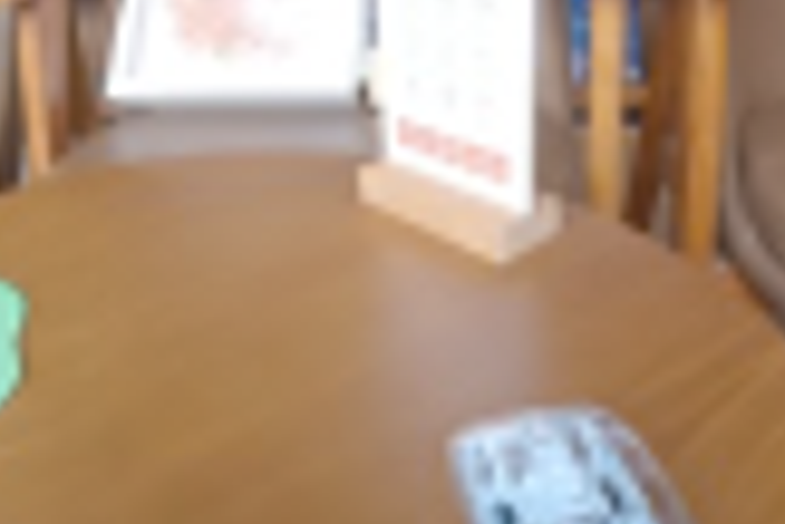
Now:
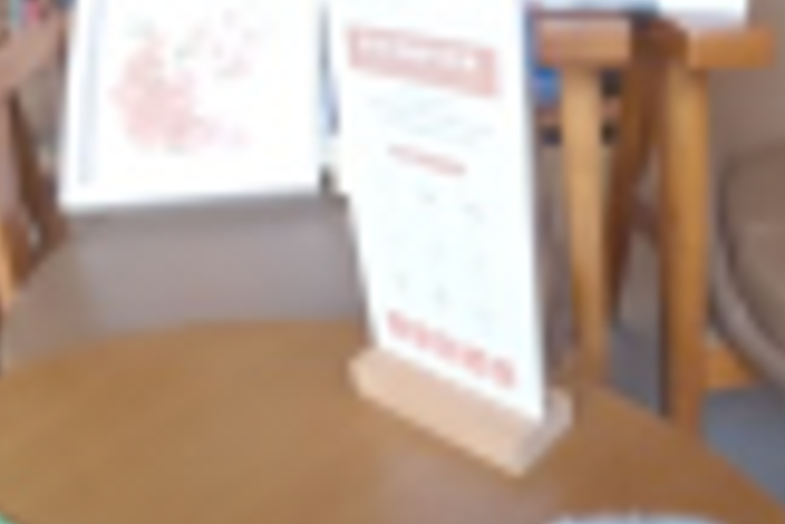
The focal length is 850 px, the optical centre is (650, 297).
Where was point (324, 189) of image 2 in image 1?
[360, 98]
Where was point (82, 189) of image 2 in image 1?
[128, 81]
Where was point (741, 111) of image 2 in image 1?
[767, 67]
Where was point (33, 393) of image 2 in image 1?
[54, 198]
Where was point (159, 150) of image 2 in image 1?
[207, 53]
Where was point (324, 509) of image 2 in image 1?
[311, 279]
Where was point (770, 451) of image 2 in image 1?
hidden
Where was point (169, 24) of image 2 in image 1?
out of view
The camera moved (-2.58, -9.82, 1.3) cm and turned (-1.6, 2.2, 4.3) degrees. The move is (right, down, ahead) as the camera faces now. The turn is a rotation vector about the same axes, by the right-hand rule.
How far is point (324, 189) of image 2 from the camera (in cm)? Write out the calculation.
Match in image 1: (360, 98)
Lens distortion: too large to triangulate
Estimated depth ≈ 81.8 cm
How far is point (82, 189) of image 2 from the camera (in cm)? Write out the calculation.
Match in image 1: (128, 81)
Lens distortion: too large to triangulate
Estimated depth ≈ 74.2 cm
